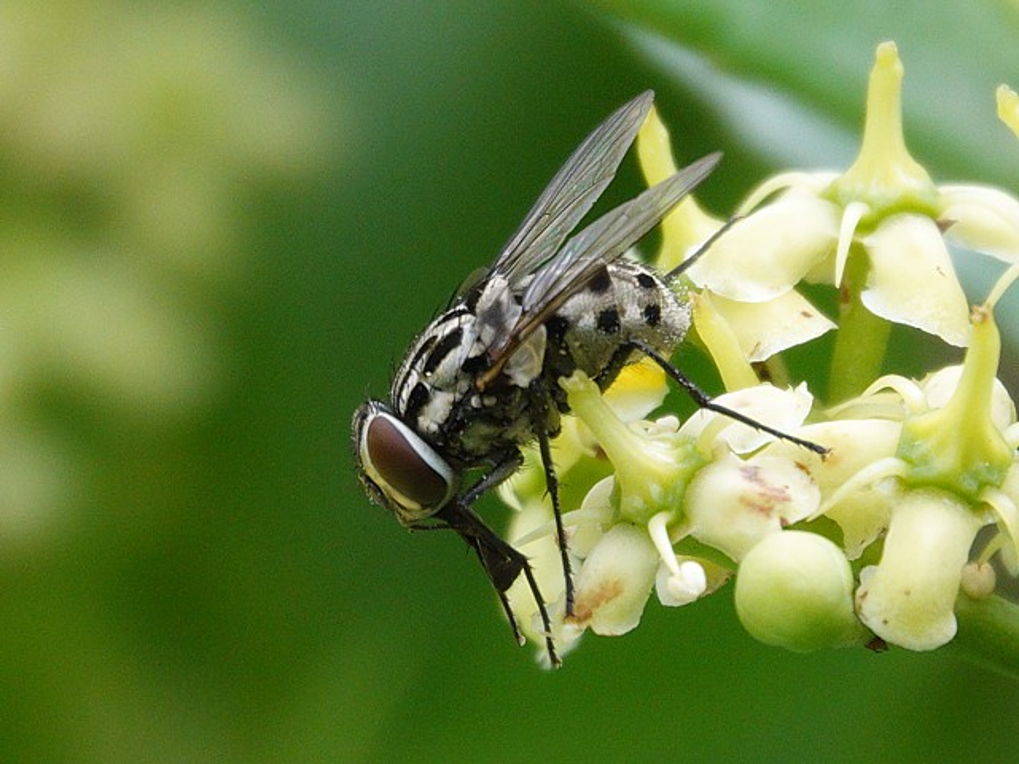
1. does the point at column 62, row 599 sit closer to the lens than the flower petal at column 919, row 570 does
Reply YES or NO.
NO.
2. Let me check the distance from the point at column 134, row 255 to the flower petal at column 919, row 570. Use cm.
3.3
3. Quick one: depth of the point at column 58, row 194 in cm?
7.5
4. Estimate depth: the fly. Use cm.
5.9
5. Let me know the depth of the point at column 134, row 255. Use cm.
7.7
6. From where this photo was taken, how far away is the point at column 811, row 54 in cm?
6.8
7. Please determine how far apart the point at column 58, row 194 and the fly at column 530, row 354 are. Use cm.
2.1
